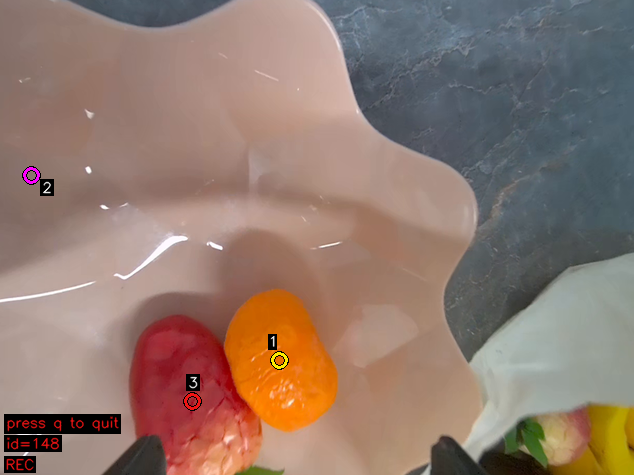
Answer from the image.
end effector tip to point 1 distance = 50 mm
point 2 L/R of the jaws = left
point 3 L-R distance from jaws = 41 mm left
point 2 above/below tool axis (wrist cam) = 57 mm up
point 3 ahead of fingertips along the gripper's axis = 45 mm
